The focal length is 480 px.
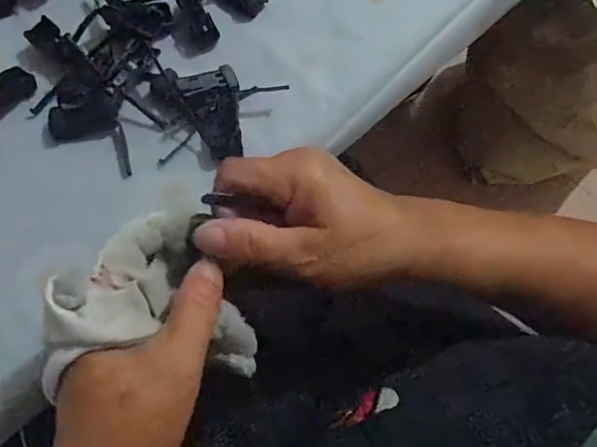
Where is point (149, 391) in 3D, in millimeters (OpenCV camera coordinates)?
(-61, 67, 214)

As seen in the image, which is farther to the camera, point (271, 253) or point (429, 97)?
point (429, 97)

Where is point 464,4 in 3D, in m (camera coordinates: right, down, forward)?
(0.136, -0.180, 0.366)

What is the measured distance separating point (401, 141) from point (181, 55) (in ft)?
2.352

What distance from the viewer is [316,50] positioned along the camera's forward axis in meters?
0.348

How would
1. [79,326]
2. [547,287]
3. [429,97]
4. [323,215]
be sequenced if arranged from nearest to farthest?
1. [79,326]
2. [323,215]
3. [547,287]
4. [429,97]

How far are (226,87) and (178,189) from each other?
3.02 inches

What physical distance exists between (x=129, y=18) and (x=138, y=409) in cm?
26.5

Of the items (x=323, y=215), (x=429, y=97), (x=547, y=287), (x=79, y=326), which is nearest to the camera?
(x=79, y=326)

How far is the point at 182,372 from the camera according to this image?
22.2cm

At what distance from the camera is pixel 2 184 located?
322mm

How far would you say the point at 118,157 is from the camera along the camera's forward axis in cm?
32.9

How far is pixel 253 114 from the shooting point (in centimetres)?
32.9

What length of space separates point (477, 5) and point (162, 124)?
268mm

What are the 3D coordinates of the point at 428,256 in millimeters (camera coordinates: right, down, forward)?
(66, 16, 249)

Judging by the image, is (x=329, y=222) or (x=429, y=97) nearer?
(x=329, y=222)

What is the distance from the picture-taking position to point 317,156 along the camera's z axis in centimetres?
24.5

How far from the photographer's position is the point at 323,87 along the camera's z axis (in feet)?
1.125

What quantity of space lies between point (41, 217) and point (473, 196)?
857 millimetres

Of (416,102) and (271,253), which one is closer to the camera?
(271,253)

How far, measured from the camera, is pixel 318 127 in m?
0.344

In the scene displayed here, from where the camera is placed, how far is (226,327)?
24.7cm

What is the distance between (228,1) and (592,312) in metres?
0.318
